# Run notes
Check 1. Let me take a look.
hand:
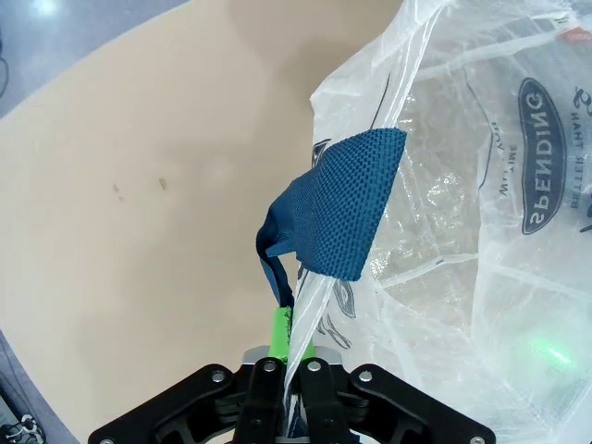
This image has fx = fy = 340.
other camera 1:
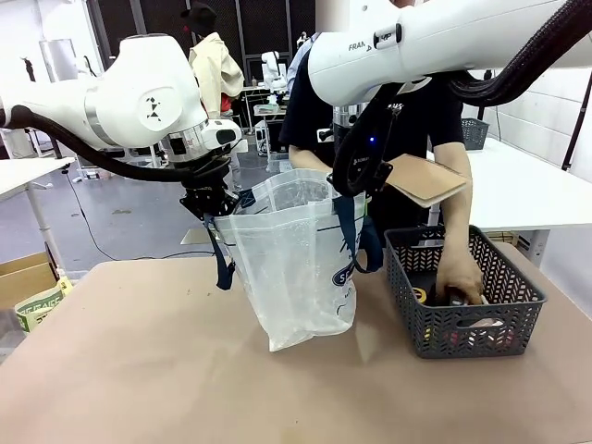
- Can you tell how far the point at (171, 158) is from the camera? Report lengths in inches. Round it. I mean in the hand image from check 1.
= 14
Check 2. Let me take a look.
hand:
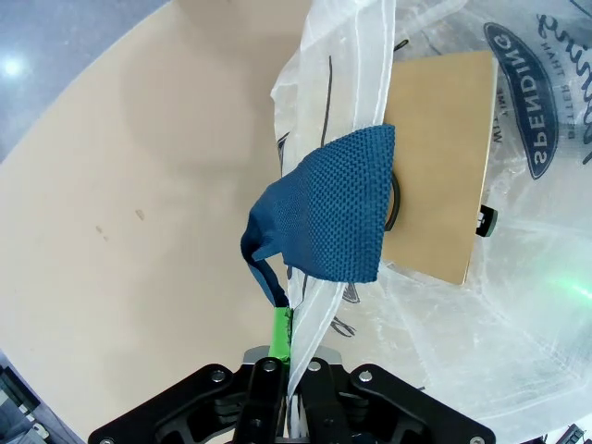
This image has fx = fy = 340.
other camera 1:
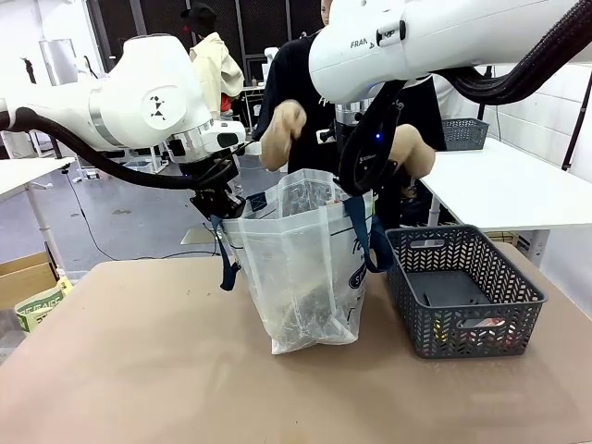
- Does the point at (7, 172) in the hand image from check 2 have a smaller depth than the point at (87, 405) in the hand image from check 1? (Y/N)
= Y
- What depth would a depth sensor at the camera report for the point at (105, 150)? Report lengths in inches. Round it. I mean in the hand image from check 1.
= 13
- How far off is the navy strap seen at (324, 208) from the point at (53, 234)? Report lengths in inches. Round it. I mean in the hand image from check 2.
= 16
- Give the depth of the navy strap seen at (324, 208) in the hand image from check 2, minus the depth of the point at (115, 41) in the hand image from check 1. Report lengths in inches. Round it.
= -9
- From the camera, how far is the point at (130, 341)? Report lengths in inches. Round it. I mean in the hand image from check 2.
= 15
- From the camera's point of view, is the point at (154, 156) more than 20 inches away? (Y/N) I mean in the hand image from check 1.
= N
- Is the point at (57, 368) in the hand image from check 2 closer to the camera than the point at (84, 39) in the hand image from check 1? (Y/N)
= N
